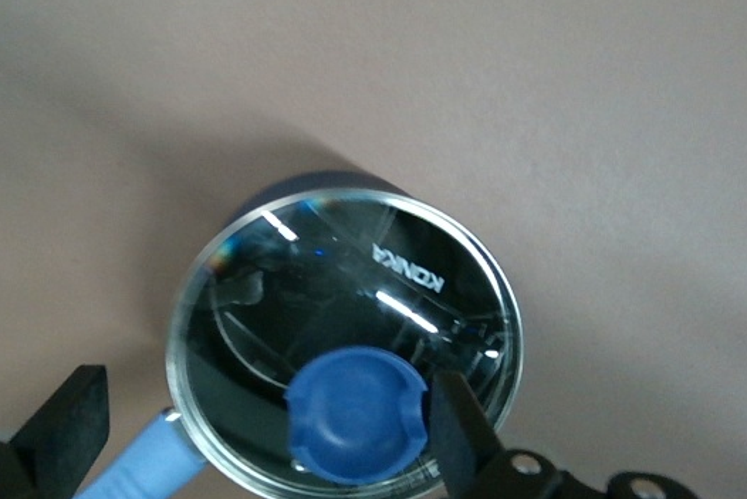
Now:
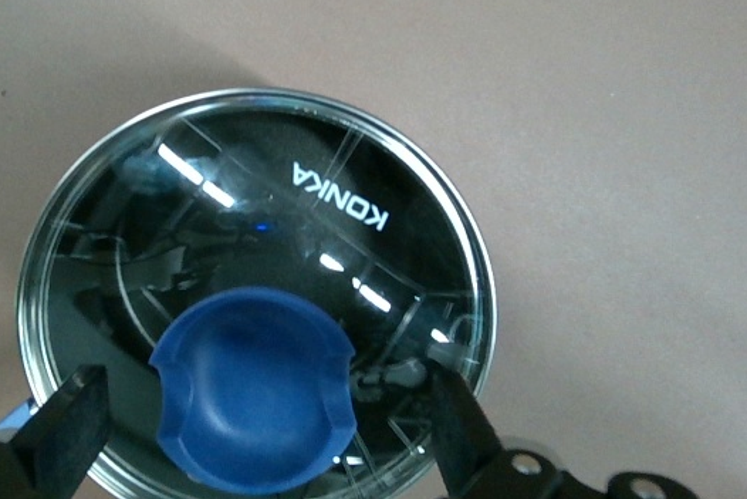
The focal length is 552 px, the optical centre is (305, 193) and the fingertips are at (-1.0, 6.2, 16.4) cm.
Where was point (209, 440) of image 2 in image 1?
[324, 447]
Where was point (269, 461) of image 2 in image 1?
[366, 461]
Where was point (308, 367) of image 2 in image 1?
[392, 398]
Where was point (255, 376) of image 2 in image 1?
[354, 406]
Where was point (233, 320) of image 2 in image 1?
[339, 369]
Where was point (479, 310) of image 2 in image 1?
[508, 329]
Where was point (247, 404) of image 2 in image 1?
[349, 423]
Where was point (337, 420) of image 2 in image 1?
[413, 433]
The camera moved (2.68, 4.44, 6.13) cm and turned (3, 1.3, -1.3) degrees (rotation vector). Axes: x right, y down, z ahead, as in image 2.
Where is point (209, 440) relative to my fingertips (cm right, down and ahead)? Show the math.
Match in image 1: (324, 447)
Lens distortion: small
Without the rotation = (324, 447) rotated by (-3, -1.3, 1.3) degrees = (306, 483)
Parallax in x = 306 - 209 = 97 px
Pixels from centre = 306 - 305 = 1 px
Depth = (focal length * move right - pixels from centre * move ahead) / parallax = (552 * 2.68 - 1 * 6.13) / 97 = (1479.36 - 6.13) / 97 = 1473.23 / 97 = 15.2 cm
Right of the camera = (x - centre x) * depth / focal length = (209 - 305) * 15.2 / 552 = -2.6 cm
Down from the camera = (y - centre y) * depth / focal length = (440 - 193) * 15.2 / 552 = 6.8 cm
From the fingertips = (right, down, depth) - fingertips = (-2.6, 6.8, 15.2) - (-1.0, 6.2, 16.4) = (-1.6, 0.6, -1.2) cm
Would the fingertips close on that exact spot? yes
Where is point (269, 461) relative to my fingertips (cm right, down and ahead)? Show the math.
Match in image 1: (366, 461)
Lens distortion: small
Without the rotation = (366, 461) rotated by (-3, -1.3, 1.3) degrees = (348, 498)
Parallax in x = 348 - 269 = 79 px
Pixels from centre = 348 - 305 = 43 px
Depth = (focal length * move right - pixels from centre * move ahead) / parallax = (552 * 2.68 - 43 * 6.13) / 79 = (1479.36 - 263.59) / 79 = 1215.77 / 79 = 15.4 cm
Right of the camera = (x - centre x) * depth / focal length = (269 - 305) * 15.4 / 552 = -1.0 cm
Down from the camera = (y - centre y) * depth / focal length = (461 - 193) * 15.4 / 552 = 7.5 cm
From the fingertips = (right, down, depth) - fingertips = (-1.0, 7.5, 15.4) - (-1.0, 6.2, 16.4) = (0.0, 1.3, -1.0) cm
Would the fingertips close on that exact spot? maybe
